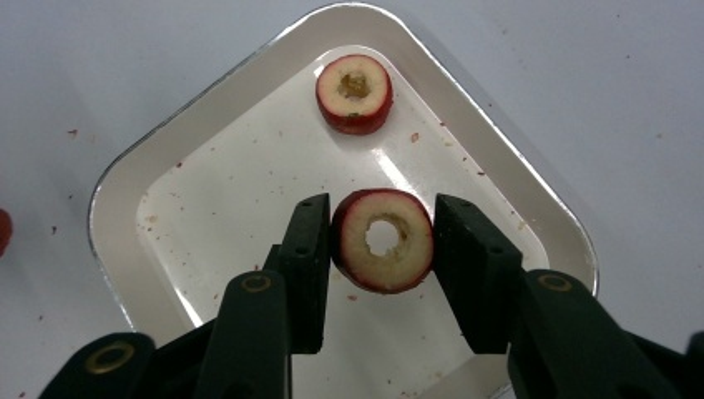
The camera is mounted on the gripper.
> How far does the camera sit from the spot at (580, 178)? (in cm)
13.7
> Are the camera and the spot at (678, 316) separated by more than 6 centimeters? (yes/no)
yes
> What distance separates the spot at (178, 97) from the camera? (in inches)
6.6
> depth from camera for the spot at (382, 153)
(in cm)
14.6
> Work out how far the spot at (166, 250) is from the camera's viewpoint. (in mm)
154
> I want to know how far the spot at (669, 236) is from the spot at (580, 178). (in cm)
3.6
